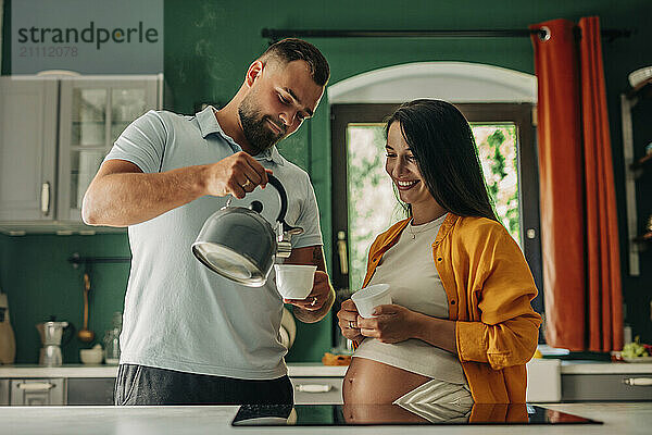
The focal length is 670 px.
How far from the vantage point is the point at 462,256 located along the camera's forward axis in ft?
4.76

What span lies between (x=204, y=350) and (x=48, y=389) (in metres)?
1.73

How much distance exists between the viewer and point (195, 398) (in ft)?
4.99

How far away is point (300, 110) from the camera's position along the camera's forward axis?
1.70 metres

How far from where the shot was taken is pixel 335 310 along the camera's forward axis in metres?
3.39

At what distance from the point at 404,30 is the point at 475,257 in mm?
2314

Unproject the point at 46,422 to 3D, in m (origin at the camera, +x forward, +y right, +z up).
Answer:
(1.02, -0.42, -0.31)

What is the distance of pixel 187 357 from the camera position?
1.54 m

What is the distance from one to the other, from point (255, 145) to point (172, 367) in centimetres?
59

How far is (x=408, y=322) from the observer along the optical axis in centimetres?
139

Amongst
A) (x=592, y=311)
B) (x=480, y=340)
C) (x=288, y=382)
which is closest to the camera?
(x=480, y=340)

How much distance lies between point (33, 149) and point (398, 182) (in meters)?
2.25

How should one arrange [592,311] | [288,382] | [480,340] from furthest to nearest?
[592,311] > [288,382] > [480,340]

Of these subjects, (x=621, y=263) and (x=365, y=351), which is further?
(x=621, y=263)

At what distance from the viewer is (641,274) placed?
347cm

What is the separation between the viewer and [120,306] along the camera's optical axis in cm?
344

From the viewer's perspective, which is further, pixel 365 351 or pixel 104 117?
pixel 104 117

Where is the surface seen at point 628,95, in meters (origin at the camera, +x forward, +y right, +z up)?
(3.45, 1.55, 0.63)

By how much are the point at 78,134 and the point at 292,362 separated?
4.98ft

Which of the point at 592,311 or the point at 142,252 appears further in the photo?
the point at 592,311

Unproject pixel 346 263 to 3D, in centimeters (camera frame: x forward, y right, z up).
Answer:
(353, 11, -24)

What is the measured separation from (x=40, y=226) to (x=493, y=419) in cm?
279

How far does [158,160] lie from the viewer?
1.59 meters
